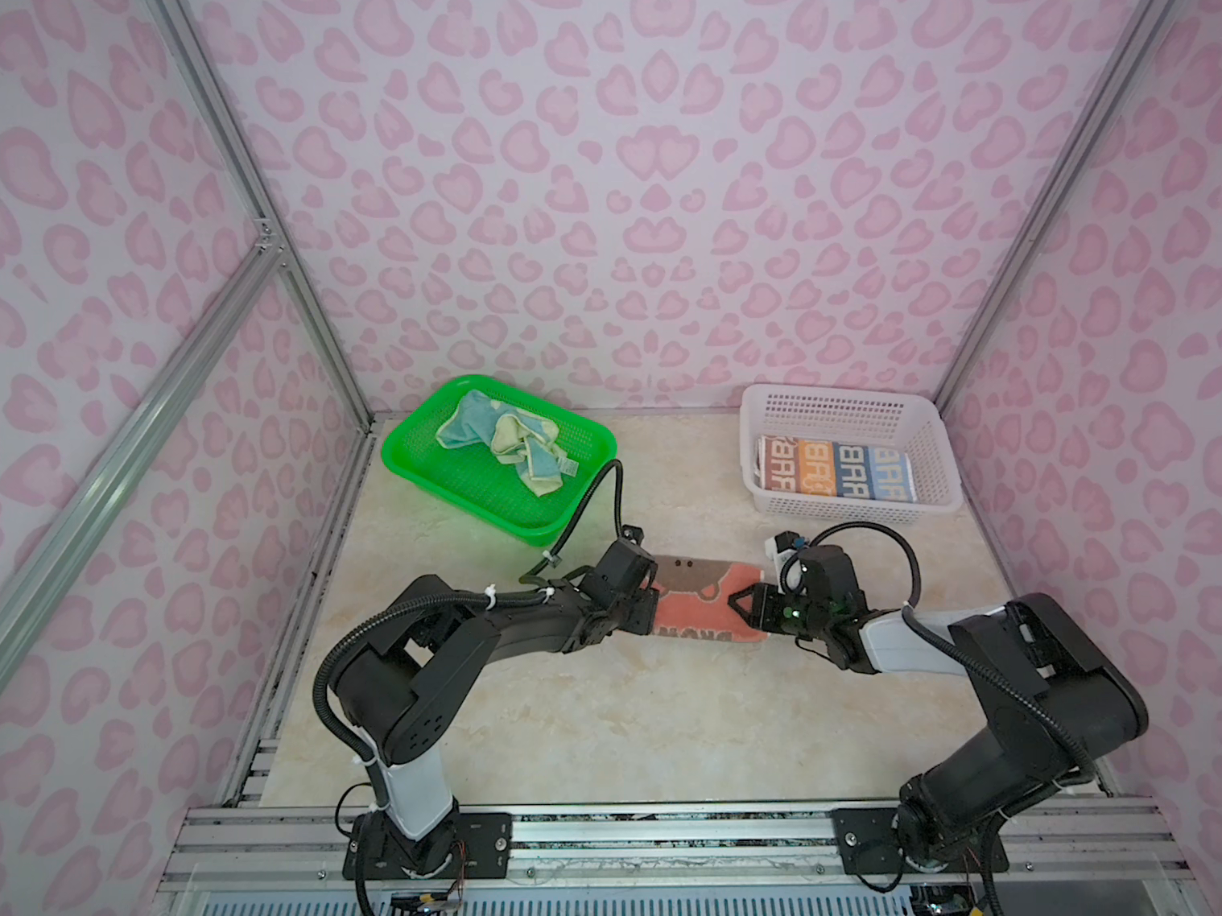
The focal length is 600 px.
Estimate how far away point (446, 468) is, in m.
1.140
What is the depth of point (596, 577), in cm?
74.9
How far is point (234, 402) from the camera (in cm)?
88.5
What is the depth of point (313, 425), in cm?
109.5
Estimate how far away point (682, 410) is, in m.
1.256
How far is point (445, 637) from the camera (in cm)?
53.1
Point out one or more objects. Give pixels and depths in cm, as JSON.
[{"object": "green plastic basket", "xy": [513, 454], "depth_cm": 111.8}, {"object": "orange blue patterned towel", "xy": [801, 466], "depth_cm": 109.4}, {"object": "aluminium base rail", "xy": [731, 863], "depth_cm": 73.8}, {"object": "white plastic basket", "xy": [851, 453], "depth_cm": 110.1}]
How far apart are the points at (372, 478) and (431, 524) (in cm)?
17.8
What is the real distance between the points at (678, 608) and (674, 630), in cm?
3.7
